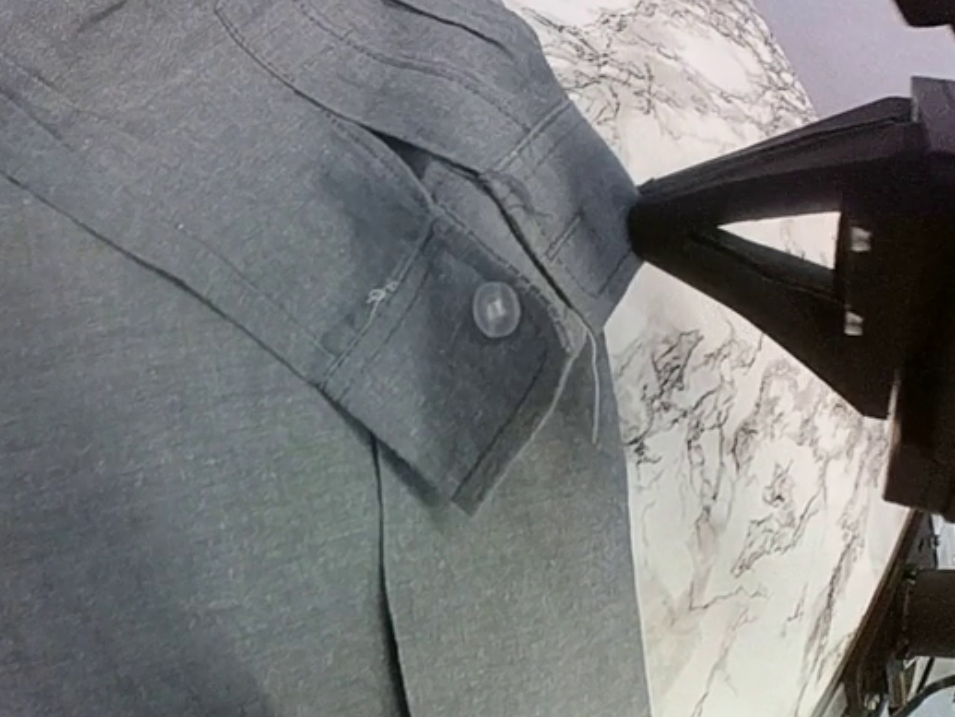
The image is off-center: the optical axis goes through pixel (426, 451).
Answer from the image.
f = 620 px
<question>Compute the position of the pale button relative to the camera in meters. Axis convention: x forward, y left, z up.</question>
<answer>(0.152, -0.017, 0.037)</answer>
